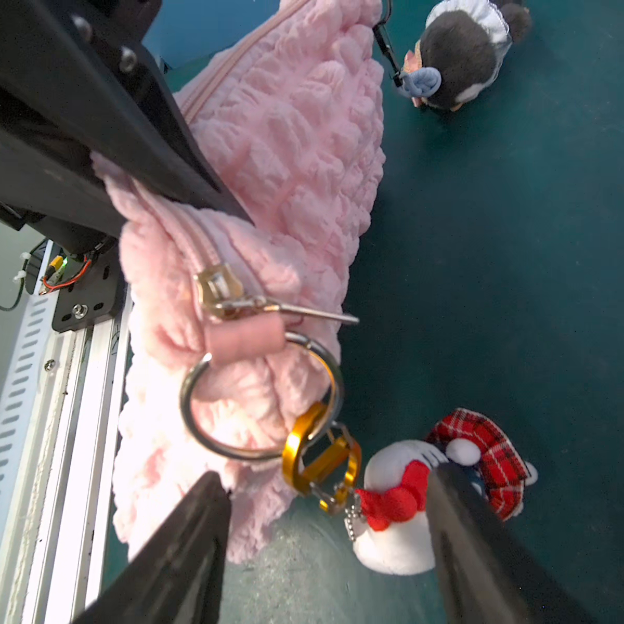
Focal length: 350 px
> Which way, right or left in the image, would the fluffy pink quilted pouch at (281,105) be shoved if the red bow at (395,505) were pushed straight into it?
left
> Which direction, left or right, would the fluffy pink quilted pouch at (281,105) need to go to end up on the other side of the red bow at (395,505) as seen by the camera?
right
